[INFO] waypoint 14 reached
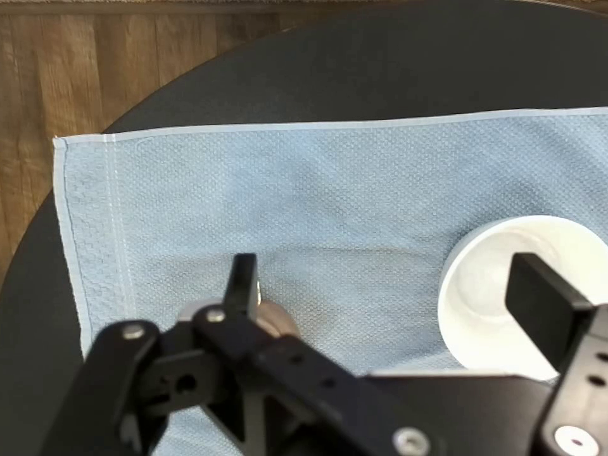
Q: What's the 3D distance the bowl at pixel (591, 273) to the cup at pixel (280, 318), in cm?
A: 28.9
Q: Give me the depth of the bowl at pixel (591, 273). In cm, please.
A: 42.5
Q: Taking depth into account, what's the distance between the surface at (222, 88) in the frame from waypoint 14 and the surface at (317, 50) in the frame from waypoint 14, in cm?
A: 9.5
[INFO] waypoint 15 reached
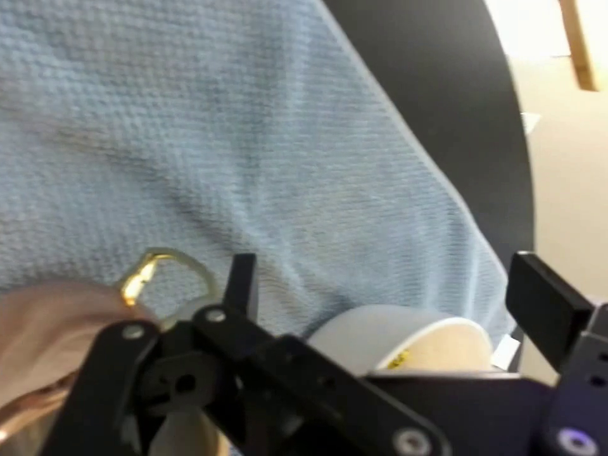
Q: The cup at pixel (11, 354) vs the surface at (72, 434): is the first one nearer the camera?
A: No
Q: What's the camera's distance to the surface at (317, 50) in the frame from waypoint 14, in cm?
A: 42.6
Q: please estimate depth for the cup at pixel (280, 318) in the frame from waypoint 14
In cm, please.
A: 45.6
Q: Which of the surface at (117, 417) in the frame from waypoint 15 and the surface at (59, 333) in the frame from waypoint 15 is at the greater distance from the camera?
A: surface at (59, 333) in the frame from waypoint 15
